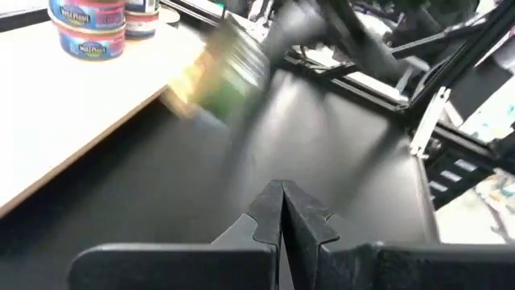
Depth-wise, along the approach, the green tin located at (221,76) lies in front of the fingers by nine centimetres.
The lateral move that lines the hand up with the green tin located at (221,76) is four centimetres to the left.
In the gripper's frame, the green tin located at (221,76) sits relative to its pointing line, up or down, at four centimetres up.
